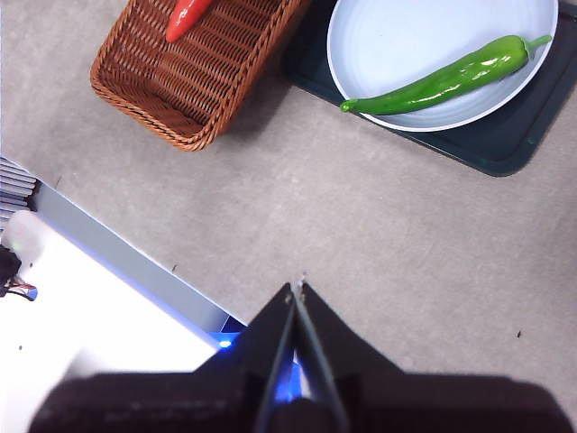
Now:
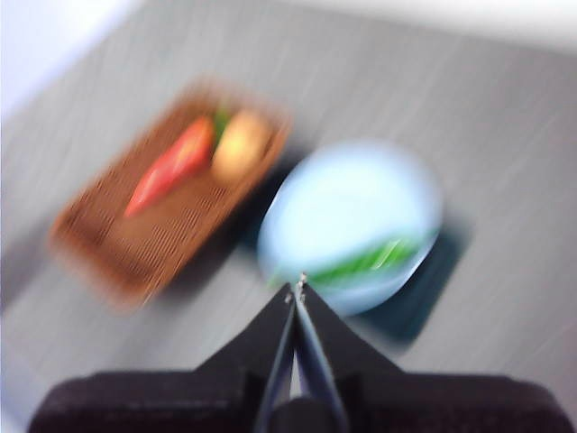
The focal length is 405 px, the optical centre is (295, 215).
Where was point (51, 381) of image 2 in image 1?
[131, 238]
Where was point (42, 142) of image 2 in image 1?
out of view
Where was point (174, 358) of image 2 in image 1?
[243, 210]
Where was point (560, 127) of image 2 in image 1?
out of view
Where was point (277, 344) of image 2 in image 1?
on the gripper
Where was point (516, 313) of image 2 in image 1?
out of view
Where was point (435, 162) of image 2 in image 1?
out of view
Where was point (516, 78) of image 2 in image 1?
out of view
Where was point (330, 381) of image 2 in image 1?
on the gripper
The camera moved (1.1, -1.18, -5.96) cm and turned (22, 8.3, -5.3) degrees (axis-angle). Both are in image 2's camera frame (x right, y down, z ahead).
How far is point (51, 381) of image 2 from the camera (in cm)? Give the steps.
Match in image 1: (131, 238)
Lens distortion: small
Corrected for the turn = (131, 238) rotated by (-22, -8.3, 5.3) degrees = (26, 393)
Parallax in x = 26 − 51 = -25 px
Pixels from centre = 26 − 295 = -269 px
Depth = (focal length × move right − pixels from centre × move ahead) ÷ parallax = (405 × 1.1 − (-269) × (-5.96)) ÷ (-25) = (445.5 − 1603.24) ÷ (-25) = -1157.74 ÷ (-25) = 46.3 cm
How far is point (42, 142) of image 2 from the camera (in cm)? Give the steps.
Match in image 1: out of view, so can't triangulate
Depth ≈ 70.1 cm
